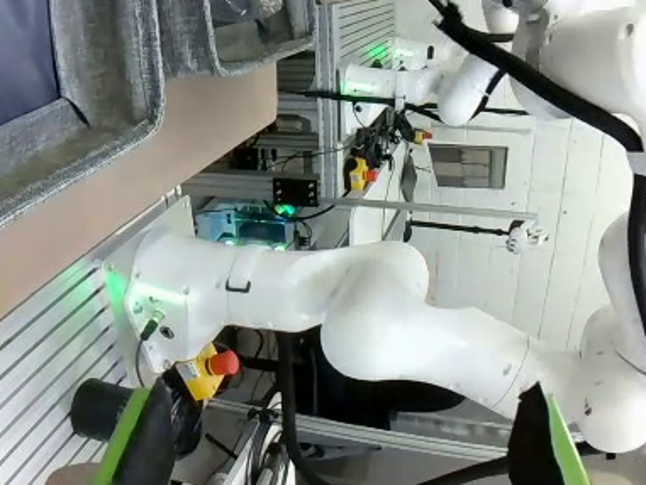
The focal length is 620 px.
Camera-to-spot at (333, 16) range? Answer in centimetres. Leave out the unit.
172.9
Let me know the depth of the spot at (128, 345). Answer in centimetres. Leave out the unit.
82.6
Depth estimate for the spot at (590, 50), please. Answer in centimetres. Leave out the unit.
48.3
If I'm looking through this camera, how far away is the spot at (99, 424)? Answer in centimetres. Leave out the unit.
73.7
